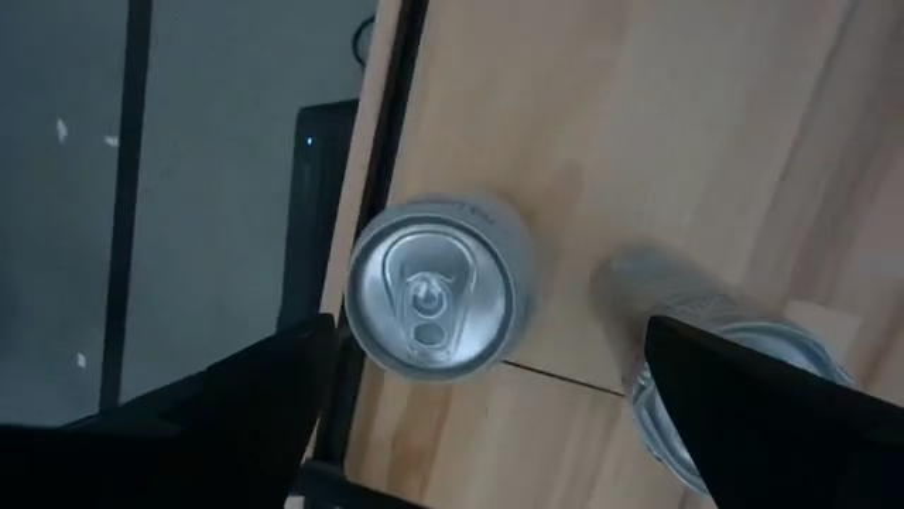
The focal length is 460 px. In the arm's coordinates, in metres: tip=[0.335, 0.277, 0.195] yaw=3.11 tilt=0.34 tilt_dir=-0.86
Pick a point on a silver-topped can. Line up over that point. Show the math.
Silver-topped can: at (441, 289)
Spot straight below the gripper: (513, 307)
Gap right in the image ≈ -0.022 m
Gap up in the image ≈ 0.006 m
Image right, in the arm's axes = (cos(yaw), sin(yaw)) = (cos(3.11), sin(3.11)) = (-1.000, 0.032)
Image up, in the arm's axes = (-sin(yaw), cos(yaw)) = (-0.032, -1.000)
Move = gap right · image right + gap up · image up = -0.022 · (-1.000, 0.032) + 0.006 · (-0.032, -1.000) = (0.022, -0.007) m
Target = tip + move = (0.335, 0.277) + (0.022, -0.007) = (0.357, 0.270) m
Length of the move = √(0.022² + (-0.007)²) = 0.023 m
Lined up before the move (within 0.02 m)? 0.023 ≥ 0.02, so no
